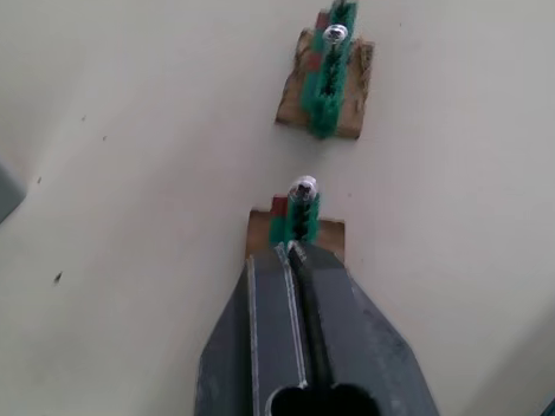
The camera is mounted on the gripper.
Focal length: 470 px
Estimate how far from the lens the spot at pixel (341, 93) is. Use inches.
5.5
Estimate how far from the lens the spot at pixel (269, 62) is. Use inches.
6.2
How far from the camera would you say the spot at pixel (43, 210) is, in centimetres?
13.5
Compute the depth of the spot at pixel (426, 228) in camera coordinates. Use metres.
0.130
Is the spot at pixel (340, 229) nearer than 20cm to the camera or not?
Yes
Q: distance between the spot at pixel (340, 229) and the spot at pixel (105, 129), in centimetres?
8.0
